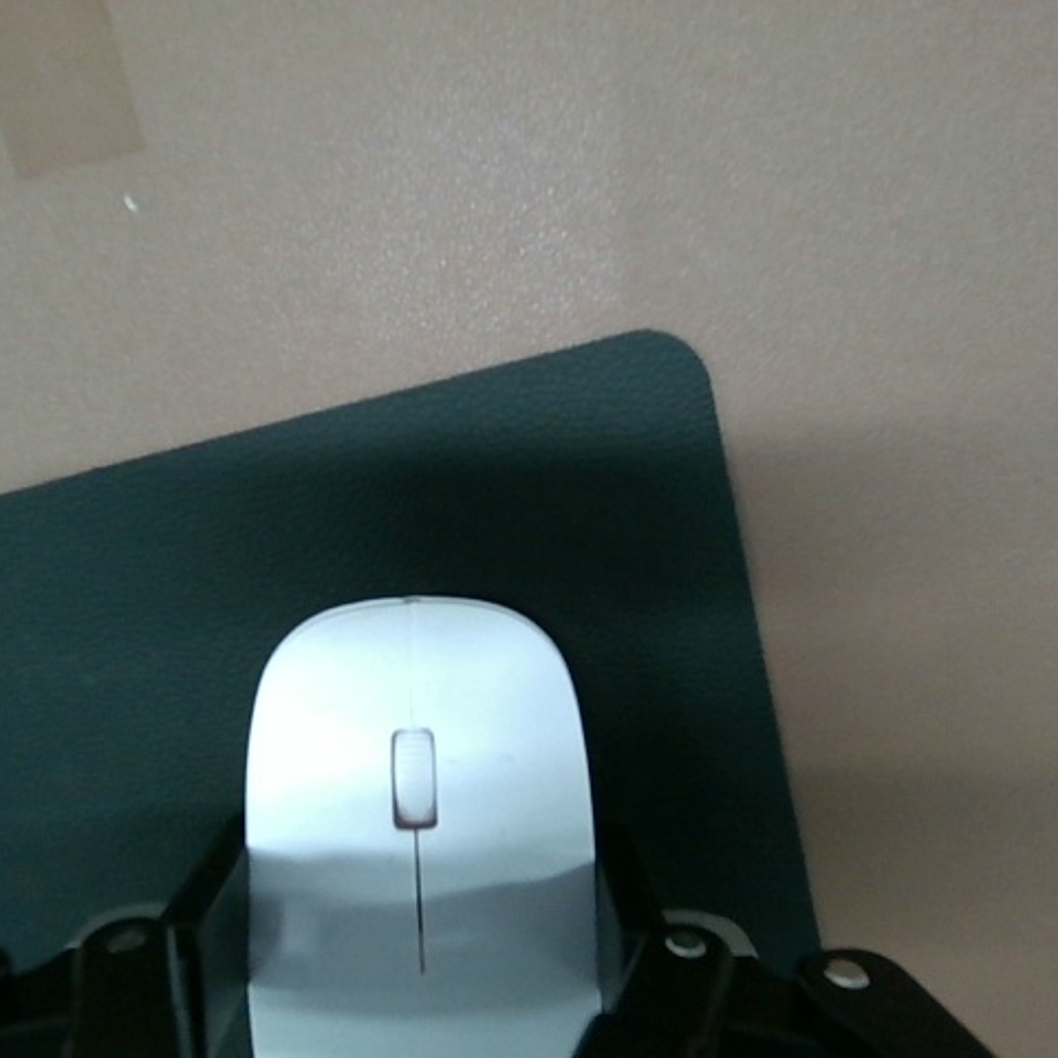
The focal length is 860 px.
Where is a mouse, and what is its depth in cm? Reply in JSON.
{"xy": [422, 832], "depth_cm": 13.8}
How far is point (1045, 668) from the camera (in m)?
0.148
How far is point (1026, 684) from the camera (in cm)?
14.8
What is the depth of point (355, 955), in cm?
13.6
